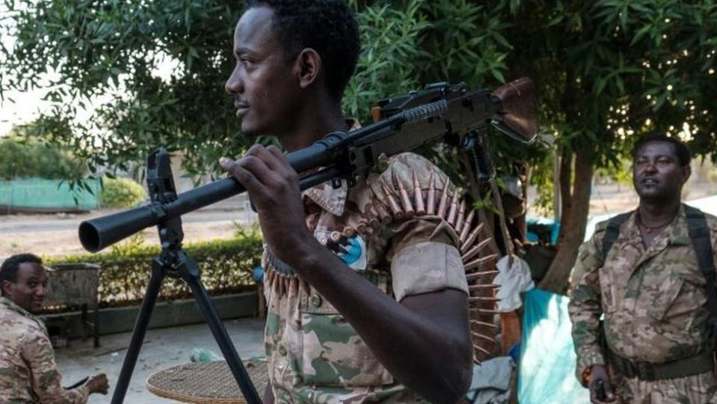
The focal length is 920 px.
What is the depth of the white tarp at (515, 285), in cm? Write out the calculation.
Edges: (513, 255), (513, 311)
Real size ≈ 38.9 cm
Size in the image = 311 - 255 = 56 px
Distance from the camera = focal length * real size / size in the image = 920 * 38.9 / 56 = 639.1 cm
